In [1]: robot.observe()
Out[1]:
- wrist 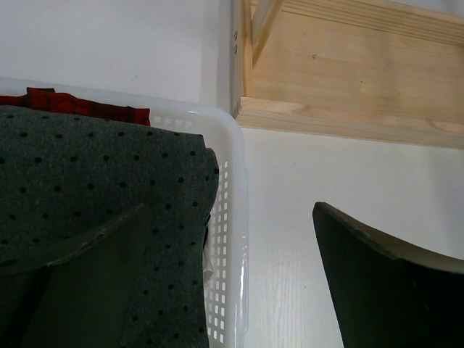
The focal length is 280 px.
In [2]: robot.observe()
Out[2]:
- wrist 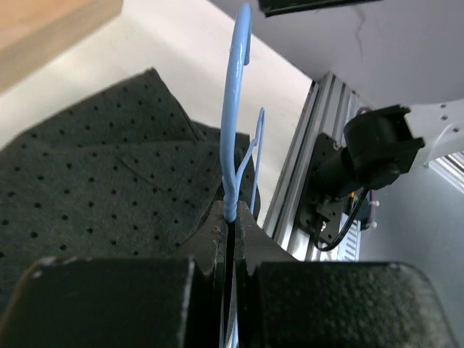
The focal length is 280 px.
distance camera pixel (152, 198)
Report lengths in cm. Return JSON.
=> {"result_cm": 27.0}
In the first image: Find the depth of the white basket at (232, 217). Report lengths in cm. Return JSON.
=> {"result_cm": 25.5}
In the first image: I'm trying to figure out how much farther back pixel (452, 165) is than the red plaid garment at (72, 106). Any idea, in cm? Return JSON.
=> {"result_cm": 21.5}
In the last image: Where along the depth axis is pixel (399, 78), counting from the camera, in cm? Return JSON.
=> {"result_cm": 59.6}
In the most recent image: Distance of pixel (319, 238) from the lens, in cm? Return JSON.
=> {"result_cm": 38.5}
